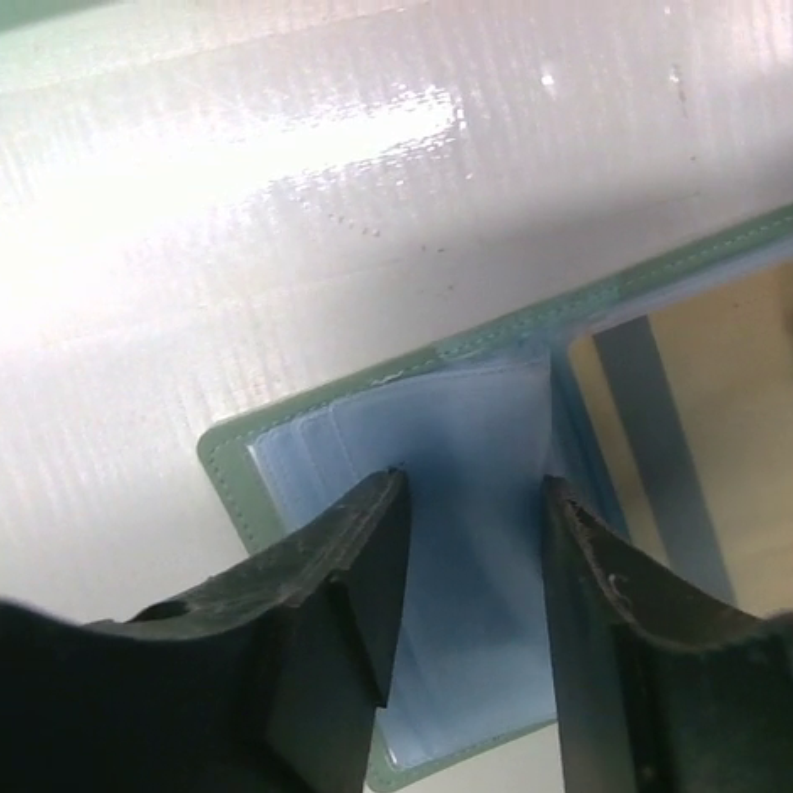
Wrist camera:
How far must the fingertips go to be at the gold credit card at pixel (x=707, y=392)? Approx. 59 mm
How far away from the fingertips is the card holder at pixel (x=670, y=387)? Approx. 51 mm
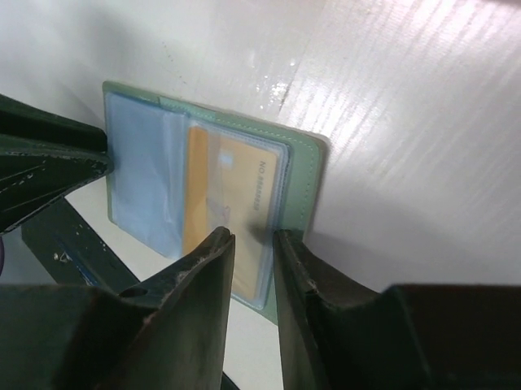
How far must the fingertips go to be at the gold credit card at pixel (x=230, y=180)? Approx. 31 mm
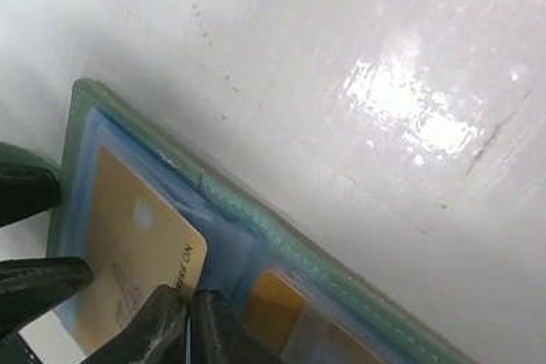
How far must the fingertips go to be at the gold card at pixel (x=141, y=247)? Approx. 29 mm
